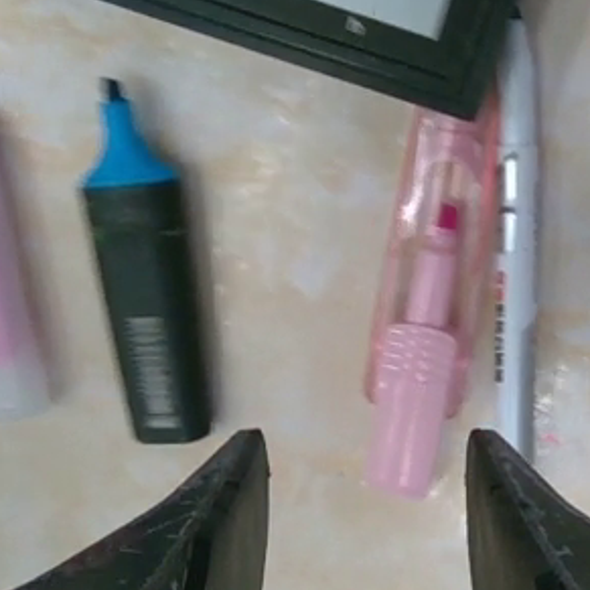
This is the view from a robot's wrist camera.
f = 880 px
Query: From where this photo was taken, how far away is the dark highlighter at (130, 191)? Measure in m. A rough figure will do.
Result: 0.23 m or so.
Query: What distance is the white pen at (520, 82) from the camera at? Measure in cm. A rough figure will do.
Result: It's roughly 21 cm from the lens.
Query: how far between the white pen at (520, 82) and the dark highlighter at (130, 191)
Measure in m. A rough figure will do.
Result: About 0.10 m.
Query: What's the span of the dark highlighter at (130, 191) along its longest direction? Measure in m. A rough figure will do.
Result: Around 0.10 m long.
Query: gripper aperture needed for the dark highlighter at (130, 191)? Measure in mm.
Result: roughly 25 mm
